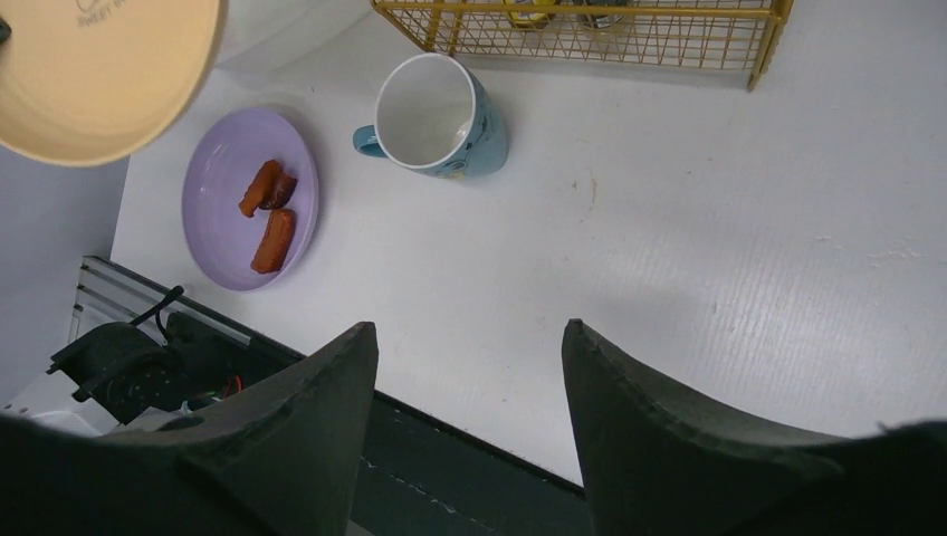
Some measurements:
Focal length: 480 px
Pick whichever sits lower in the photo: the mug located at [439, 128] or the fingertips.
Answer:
The fingertips
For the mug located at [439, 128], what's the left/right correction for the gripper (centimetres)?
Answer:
Left by 2.8 centimetres
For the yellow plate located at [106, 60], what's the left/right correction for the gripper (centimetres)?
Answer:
Left by 19.5 centimetres
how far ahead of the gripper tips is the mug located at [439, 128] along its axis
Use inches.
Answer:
10.8 inches
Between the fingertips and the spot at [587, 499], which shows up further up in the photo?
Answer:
The fingertips
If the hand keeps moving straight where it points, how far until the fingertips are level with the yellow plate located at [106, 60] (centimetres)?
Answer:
16.8 centimetres
